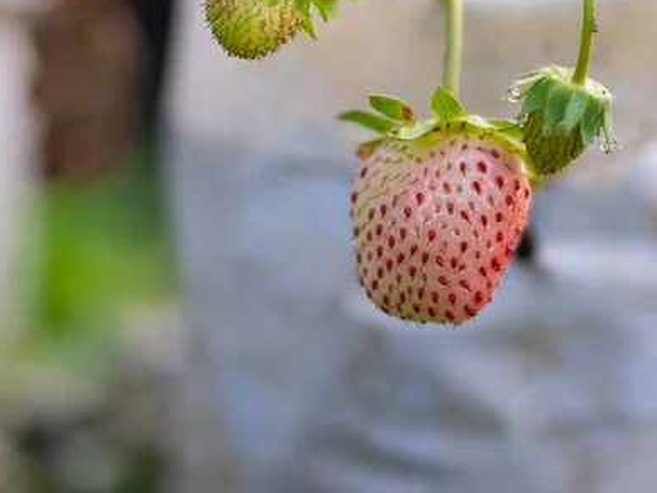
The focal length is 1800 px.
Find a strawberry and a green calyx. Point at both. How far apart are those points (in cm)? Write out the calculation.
Strawberry: pixel (436, 210), depth ~ 30.0 cm
Green calyx: pixel (441, 121), depth ~ 30.4 cm
Gap in the image plane ~ 1.5 cm
Depth gap = 30.4 - 30.0 = 0.4 cm
Distance = sqrt(gap in the image plane**2 + depth gap**2) = sqrt(1.5**2 + 0.4**2) = 1.6 cm
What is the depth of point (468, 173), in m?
0.300
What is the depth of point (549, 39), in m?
0.367
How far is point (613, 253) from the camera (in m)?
0.373
